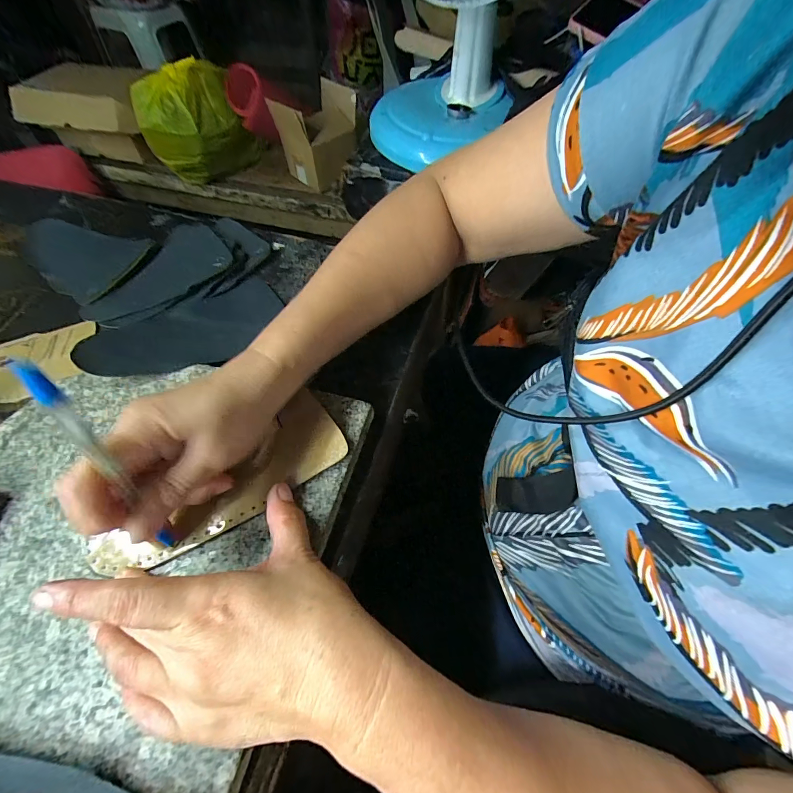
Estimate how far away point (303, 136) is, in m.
0.847
